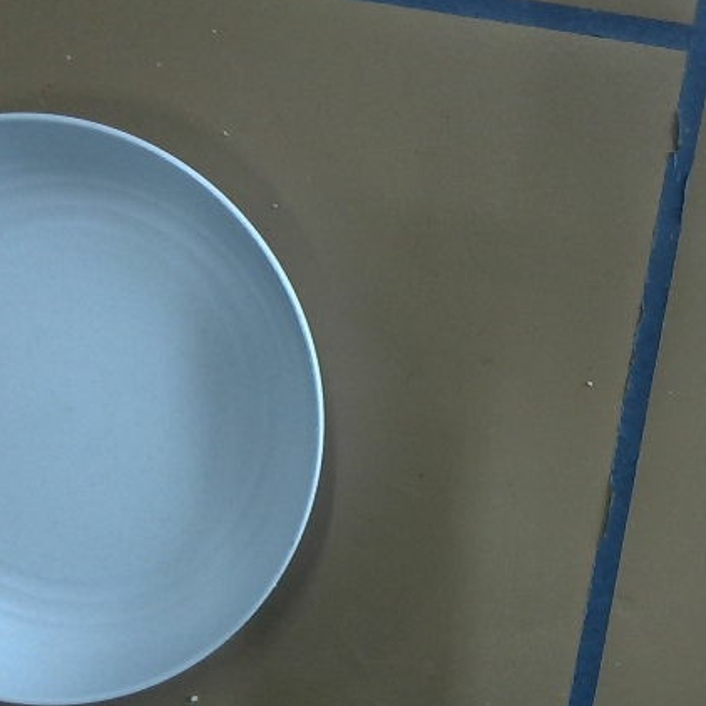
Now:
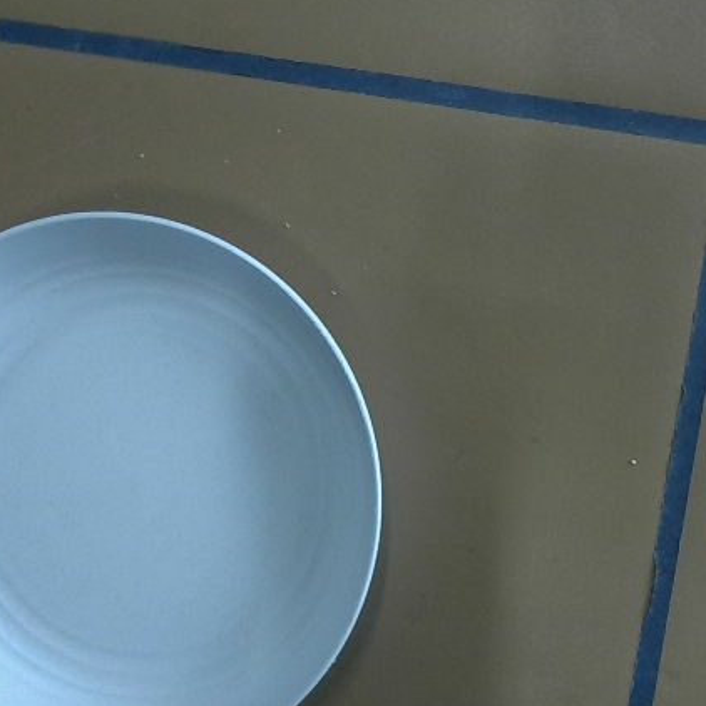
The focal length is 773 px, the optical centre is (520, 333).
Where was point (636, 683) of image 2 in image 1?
[591, 609]
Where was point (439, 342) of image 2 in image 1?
[387, 257]
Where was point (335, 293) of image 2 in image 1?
[277, 206]
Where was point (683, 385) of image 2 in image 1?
[642, 304]
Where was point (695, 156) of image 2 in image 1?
[657, 60]
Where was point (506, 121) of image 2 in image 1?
[457, 21]
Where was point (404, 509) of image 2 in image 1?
[351, 432]
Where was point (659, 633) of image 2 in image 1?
[615, 558]
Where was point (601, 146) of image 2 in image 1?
[558, 49]
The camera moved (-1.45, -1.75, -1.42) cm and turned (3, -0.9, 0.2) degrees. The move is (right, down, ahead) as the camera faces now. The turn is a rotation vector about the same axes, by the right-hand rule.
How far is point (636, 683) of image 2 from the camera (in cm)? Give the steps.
Match in image 1: (591, 609)
Lens distortion: small
Without the rotation = (591, 609) rotated by (-3, 0.9, -0.2) degrees = (606, 656)
Parallax in x = 606 - 636 = -30 px
Pixels from centre = 606 - 520 = 86 px
Depth = (focal length * move right - pixels from centre * move ahead) / parallax = (773 * (-1.45) - 86 * (-1.42)) / (-30) = (-1120.85 - (-122.12)) / (-30) = -998.73 / (-30) = 33.3 cm
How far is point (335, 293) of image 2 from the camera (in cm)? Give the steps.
Match in image 1: (277, 206)
Lens distortion: small
Without the rotation = (277, 206) rotated by (-3, 0.9, -0.2) degrees = (292, 249)
Parallax in y = 249 - 293 = -44 px
Pixels from centre = 249 - 333 = -84 px
Depth = (focal length * move down - pixels from centre * move ahead) / parallax = (773 * (-1.75) - (-84) * (-1.42)) / (-44) = (-1352.75 - 119.28) / (-44) = -1472.03 / (-44) = 33.5 cm
